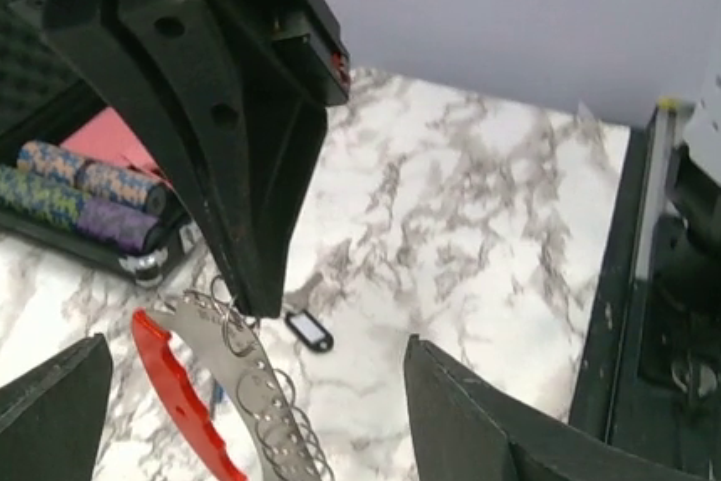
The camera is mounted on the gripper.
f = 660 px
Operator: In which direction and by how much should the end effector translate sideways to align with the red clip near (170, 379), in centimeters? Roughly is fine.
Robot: 4 centimeters left
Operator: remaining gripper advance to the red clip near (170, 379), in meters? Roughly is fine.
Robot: 0.07 meters
